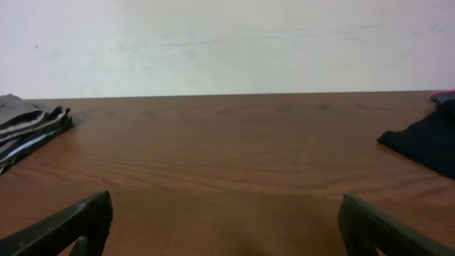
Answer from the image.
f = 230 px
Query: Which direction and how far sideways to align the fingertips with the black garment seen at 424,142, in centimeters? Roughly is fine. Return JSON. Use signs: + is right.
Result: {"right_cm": 31}
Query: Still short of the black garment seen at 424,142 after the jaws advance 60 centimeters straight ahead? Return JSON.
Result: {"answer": false}
